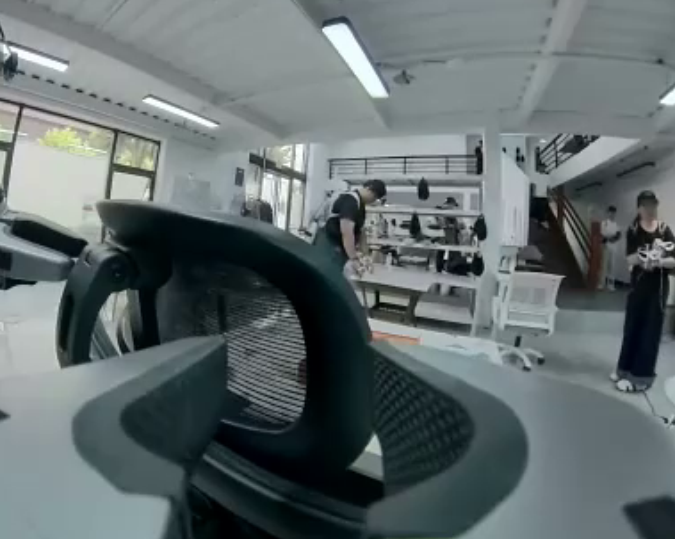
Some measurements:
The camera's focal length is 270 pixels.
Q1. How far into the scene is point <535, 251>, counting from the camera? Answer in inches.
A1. Depth: 186.5 in.

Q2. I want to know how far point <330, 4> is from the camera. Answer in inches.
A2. 57.2 in from the camera.

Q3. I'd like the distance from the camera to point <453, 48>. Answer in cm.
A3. About 193.3 cm.

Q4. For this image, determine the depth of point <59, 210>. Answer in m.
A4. Maybe 2.827 m.

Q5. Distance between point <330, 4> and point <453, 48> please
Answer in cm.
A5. About 125.7 cm, straight-line.

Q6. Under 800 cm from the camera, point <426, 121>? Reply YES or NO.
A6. YES.

